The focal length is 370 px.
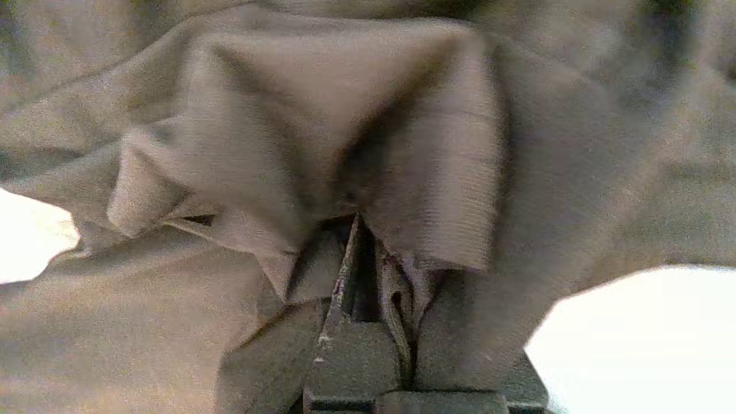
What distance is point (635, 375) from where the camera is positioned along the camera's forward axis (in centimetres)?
12.8

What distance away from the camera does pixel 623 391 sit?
13.1 cm

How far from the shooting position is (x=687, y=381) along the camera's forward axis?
127mm

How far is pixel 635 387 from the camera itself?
130 millimetres

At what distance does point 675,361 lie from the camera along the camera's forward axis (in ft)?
0.412
